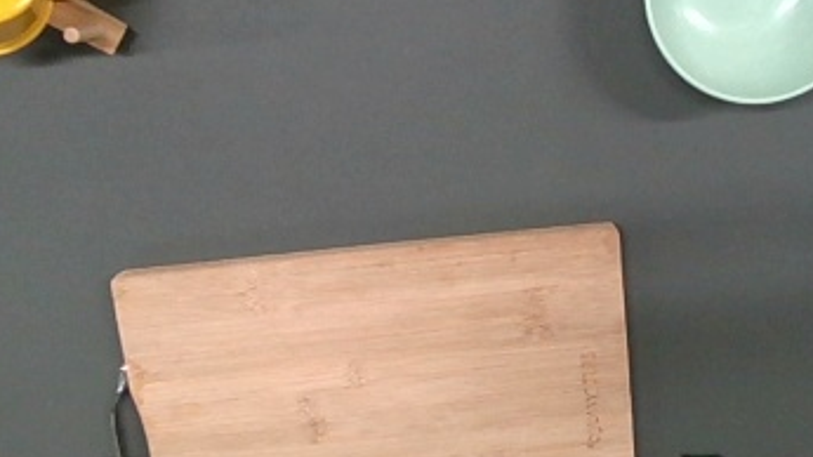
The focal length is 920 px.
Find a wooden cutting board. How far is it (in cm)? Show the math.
Position in the image: (399, 408)
Edges: (146, 437), (627, 389)
Apparent span = sqrt((627 - 146)**2 + (437 - 389)**2) = 483 px
Real span ~ 32.4 cm
Distance = focal length * real span / apparent span = 920 * 32.4 / 483 = 61.7 cm
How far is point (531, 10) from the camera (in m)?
0.58
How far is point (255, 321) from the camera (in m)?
0.60
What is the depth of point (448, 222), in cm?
60.1
